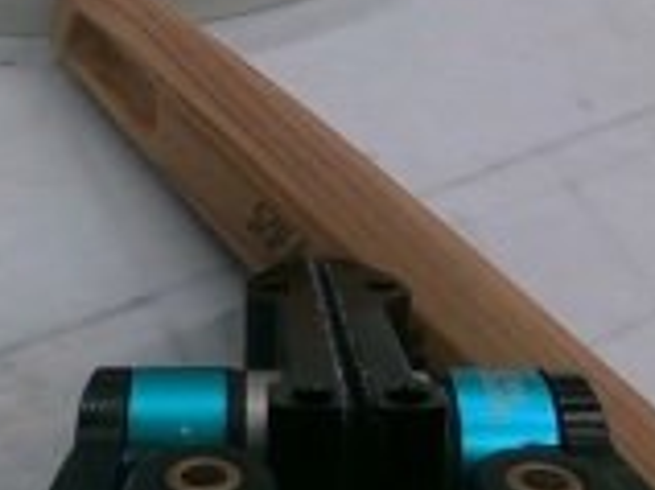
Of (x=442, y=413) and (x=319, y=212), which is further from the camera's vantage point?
(x=319, y=212)

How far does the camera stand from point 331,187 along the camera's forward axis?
10.3 cm

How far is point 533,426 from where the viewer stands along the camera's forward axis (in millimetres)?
81

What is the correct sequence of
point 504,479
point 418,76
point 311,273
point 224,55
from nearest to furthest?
point 504,479
point 311,273
point 224,55
point 418,76

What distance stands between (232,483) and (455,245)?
4.6cm

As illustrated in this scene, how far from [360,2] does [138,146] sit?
50mm

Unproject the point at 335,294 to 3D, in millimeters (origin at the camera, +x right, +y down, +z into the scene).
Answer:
(1, 5, 92)

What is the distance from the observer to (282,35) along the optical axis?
0.489 ft

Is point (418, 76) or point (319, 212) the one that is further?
point (418, 76)

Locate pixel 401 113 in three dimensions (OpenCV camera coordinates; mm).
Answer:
(11, -21, 144)

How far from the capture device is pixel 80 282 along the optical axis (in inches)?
4.66

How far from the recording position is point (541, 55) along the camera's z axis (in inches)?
6.14

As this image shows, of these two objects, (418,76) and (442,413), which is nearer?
(442,413)

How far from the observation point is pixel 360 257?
9.9 centimetres

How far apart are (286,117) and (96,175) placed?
0.034 m

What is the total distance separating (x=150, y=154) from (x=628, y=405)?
7.2 cm

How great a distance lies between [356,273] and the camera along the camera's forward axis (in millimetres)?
96

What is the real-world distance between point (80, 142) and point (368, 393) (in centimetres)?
7.4

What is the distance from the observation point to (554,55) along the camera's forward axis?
0.513 ft

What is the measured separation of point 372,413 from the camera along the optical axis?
73 mm

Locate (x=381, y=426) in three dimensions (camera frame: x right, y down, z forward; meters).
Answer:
(0.004, 0.015, 0.072)

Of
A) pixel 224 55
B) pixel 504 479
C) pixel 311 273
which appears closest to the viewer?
pixel 504 479
